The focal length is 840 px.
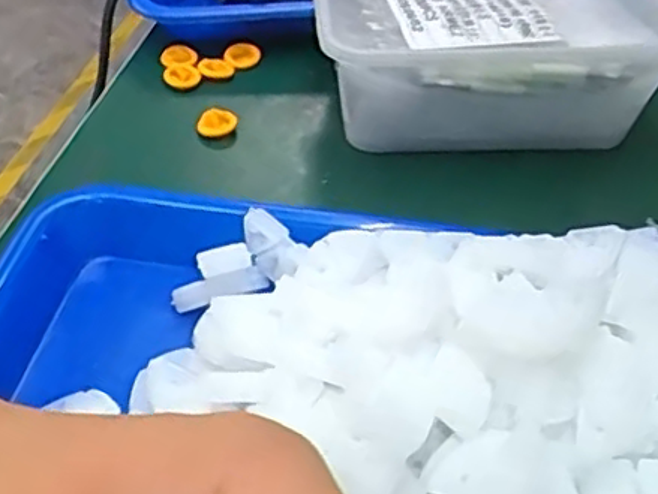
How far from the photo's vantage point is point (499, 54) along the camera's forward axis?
37.3 cm

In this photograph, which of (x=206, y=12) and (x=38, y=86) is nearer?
(x=206, y=12)

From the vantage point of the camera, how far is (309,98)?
44.9 cm

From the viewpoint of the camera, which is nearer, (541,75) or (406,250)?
(406,250)

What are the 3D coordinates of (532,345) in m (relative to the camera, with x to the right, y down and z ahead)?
(0.058, 0.028, 0.246)

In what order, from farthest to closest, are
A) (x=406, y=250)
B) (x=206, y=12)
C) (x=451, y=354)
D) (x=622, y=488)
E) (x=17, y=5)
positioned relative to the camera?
(x=17, y=5) → (x=206, y=12) → (x=406, y=250) → (x=451, y=354) → (x=622, y=488)

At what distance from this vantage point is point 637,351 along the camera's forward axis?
0.24 meters

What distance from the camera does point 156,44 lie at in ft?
1.55

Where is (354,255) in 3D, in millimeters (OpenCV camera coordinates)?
(9, 3, 295)

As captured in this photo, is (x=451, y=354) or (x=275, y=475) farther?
(x=451, y=354)

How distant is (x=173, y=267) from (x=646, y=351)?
0.598 feet

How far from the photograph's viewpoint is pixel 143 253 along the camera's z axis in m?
0.34

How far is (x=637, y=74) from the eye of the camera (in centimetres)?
37.9

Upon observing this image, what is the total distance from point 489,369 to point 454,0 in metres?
0.22

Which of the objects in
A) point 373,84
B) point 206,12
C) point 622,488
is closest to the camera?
point 622,488

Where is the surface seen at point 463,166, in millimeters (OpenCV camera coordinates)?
(66, -39, 417)

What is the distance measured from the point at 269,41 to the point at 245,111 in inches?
2.09

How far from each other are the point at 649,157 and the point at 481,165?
80 millimetres

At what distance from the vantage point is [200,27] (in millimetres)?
458

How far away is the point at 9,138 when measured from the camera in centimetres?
146.5

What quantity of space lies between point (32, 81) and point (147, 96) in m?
1.34

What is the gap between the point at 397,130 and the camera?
40.4 cm

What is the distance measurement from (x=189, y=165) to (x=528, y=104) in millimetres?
166
